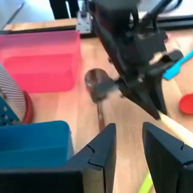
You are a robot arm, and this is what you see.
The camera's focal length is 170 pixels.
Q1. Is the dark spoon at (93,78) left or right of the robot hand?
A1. left

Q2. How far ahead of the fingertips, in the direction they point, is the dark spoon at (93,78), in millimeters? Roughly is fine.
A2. 306

